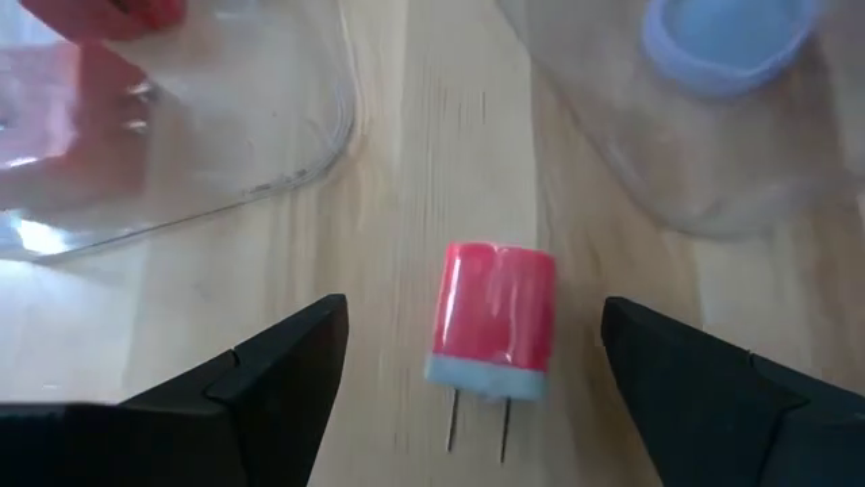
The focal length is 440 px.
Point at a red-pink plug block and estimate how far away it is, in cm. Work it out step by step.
Position in the image: (496, 322)
Edge pixels: (482, 393), (507, 247)
Span in pixels = sqrt((507 - 482)^2 + (393 - 247)^2) = 148 px
Physical span: about 3.5 cm
Depth = focal length * physical span / span in pixels = 440 * 3.5 / 148 = 10.4 cm
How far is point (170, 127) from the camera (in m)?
0.163
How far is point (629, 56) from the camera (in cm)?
14.1
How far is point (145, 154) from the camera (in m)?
0.162
